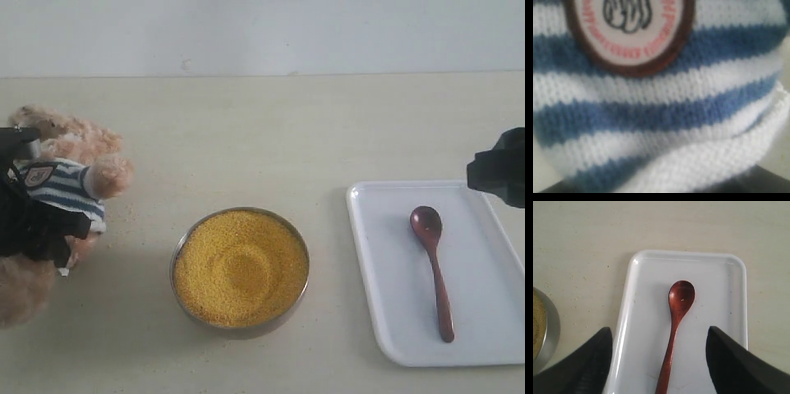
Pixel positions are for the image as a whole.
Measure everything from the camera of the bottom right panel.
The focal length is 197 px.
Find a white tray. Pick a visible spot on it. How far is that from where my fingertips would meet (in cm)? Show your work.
Where the fingertips would meet: at (660, 342), depth ≈ 12.0 cm
White tray: at (649, 281), depth ≈ 34.3 cm
Forward = object depth − fingertip depth = 34.3 − 12.0 = 22.3 cm
Right of the fingertips ≈ -1.9 cm
Down from the fingertips ≈ -4.6 cm
Total distance = √(forward² + right² + down²) = √(22.3² + (-1.9)² + (-4.6)²) = 22.8 cm
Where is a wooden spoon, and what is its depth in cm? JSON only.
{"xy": [679, 301], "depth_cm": 31.4}
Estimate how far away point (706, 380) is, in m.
0.280
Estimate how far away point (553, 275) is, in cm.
36.5
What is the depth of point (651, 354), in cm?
30.1
